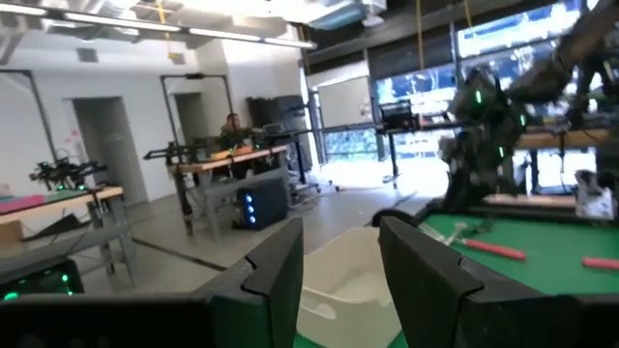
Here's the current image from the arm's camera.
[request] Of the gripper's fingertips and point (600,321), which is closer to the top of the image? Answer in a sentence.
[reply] The gripper's fingertips are closer to the top edge than point (600,321).
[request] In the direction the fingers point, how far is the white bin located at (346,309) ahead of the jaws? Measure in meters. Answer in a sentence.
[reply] The white bin located at (346,309) lies ahead of the gripper tips, along the gripper axis, by 0.171 m.
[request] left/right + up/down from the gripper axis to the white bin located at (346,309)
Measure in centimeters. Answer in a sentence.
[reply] The in-plane displacement from the gripper axis to the white bin located at (346,309) amounts to 2.6 cm to the right and 19.3 cm down.
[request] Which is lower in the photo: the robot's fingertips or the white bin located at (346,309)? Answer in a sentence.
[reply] In the photo, the white bin located at (346,309) appears lower than the robot's fingertips.
